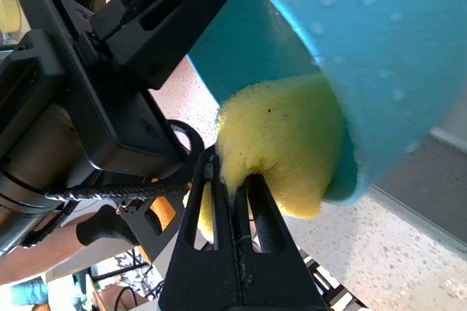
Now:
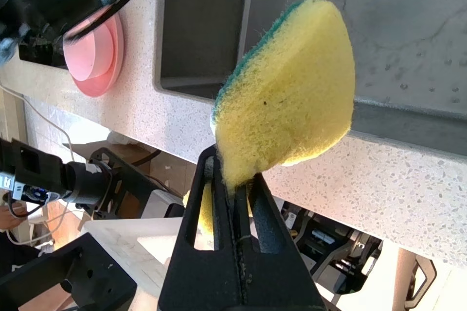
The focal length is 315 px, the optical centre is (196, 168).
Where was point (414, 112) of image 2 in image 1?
out of view
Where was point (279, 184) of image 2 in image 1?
[384, 300]
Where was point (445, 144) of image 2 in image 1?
out of view
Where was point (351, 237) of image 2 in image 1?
hidden
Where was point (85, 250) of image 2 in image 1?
out of view
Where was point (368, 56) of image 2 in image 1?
out of view
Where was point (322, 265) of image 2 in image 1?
hidden
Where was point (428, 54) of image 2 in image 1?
out of view
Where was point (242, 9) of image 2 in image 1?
out of view
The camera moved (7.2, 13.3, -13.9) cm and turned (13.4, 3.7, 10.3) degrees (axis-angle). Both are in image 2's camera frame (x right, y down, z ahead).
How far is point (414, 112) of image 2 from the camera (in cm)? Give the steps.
Same point in image 1: out of view, so can't triangulate
Estimated depth ~ 46.0 cm
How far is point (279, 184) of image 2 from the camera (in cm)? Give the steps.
Same point in image 1: (384, 300)
Lens distortion: small
With the camera's turn undone = (384, 300) rotated by (-13.4, -3.7, -10.3) degrees = (407, 350)
Shift in y = 350 - 184 = 166 px
Pixels from centre = 350 - 168 = 182 px
Depth = (focal length * move down - pixels from centre * move ahead) / shift = (315 * 13.3 - 182 * (-13.9)) / 166 = (4189.5 - (-2529.8)) / 166 = 6719.3 / 166 = 40.5 cm
